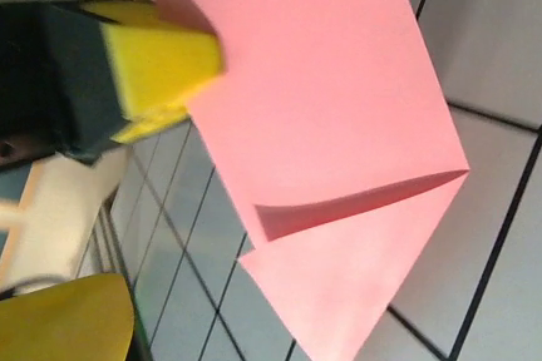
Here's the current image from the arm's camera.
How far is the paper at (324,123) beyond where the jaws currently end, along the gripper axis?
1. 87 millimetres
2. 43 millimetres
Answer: 1
